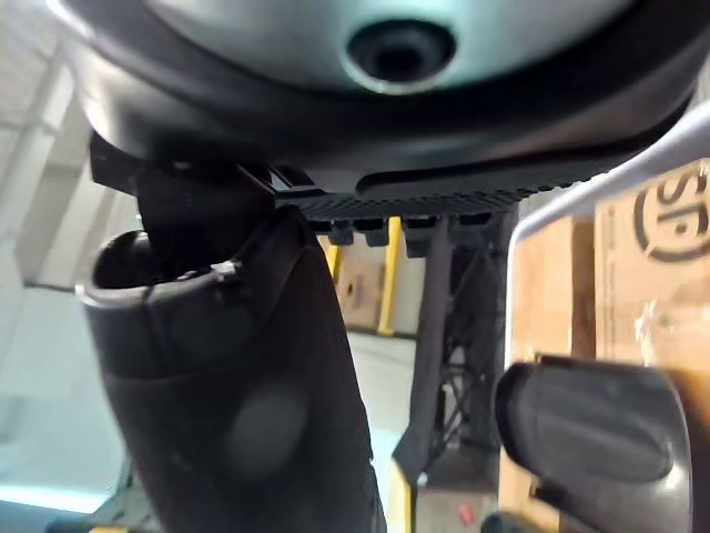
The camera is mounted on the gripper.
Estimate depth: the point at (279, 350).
6.0 cm.
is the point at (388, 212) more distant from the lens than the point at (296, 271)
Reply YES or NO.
YES.
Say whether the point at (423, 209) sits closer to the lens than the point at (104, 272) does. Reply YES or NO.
NO.
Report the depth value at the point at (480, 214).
9.6 cm.
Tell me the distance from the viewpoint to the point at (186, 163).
5.8 cm.
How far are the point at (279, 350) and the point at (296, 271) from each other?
1.6 cm.
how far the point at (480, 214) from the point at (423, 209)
2.1 cm.
